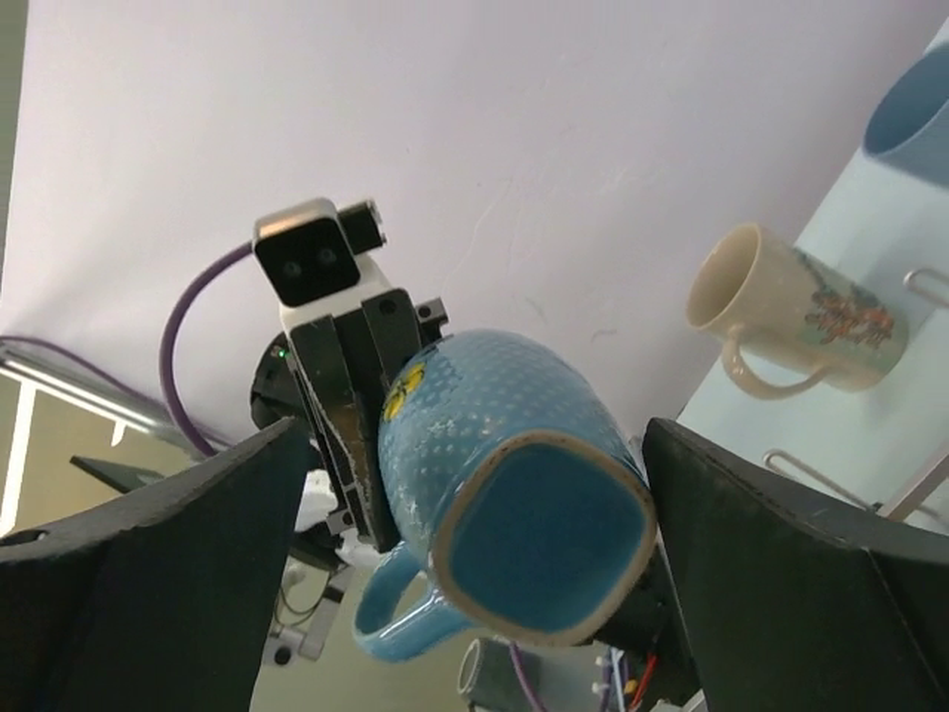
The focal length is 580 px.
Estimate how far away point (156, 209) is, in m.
0.759
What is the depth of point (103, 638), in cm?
6.8
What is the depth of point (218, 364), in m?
0.845
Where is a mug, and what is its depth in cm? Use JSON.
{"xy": [519, 496], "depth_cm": 12.5}
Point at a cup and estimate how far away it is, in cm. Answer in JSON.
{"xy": [900, 114], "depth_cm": 39.8}
